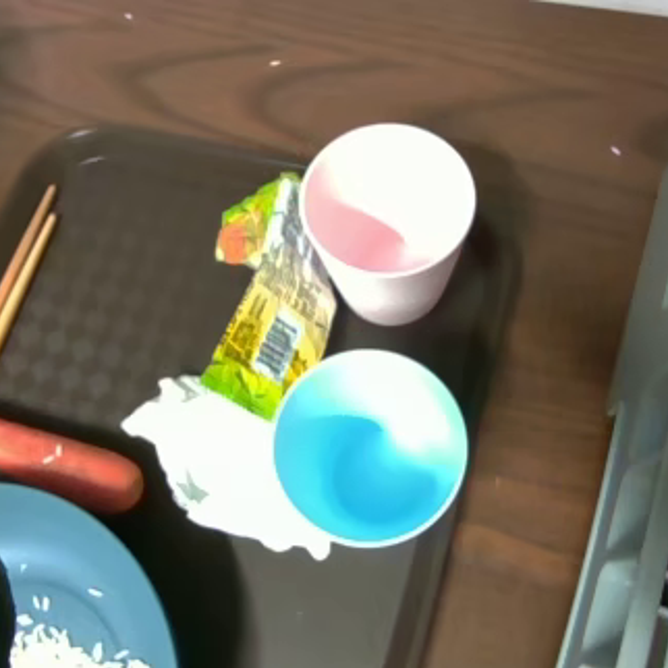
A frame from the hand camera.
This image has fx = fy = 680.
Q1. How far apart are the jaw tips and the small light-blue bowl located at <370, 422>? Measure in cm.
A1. Around 22.6 cm

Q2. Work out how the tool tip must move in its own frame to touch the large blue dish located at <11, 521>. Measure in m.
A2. 0.164 m left, 0.126 m down, 0.185 m forward

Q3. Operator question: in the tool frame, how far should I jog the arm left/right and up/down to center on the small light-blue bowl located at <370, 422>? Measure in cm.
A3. 0.5 cm right, 8.5 cm down

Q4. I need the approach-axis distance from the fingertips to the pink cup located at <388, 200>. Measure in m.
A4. Around 0.261 m

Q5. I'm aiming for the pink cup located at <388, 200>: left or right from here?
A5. Right

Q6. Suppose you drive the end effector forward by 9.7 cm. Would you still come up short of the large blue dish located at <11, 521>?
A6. Yes

